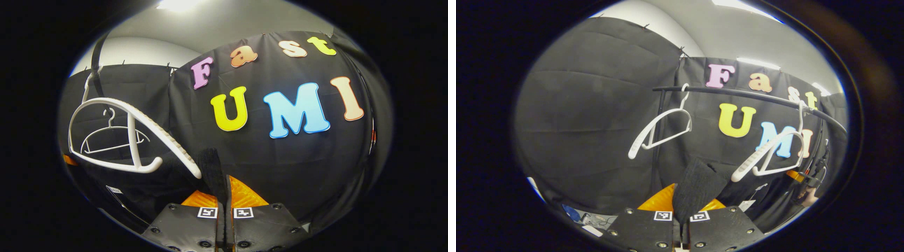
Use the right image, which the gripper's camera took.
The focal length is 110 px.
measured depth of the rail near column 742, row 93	24 centimeters.
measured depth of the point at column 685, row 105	109 centimeters.
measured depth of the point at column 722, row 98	98 centimeters.
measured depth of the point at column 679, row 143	107 centimeters.
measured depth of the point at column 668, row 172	106 centimeters.
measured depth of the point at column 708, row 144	98 centimeters.
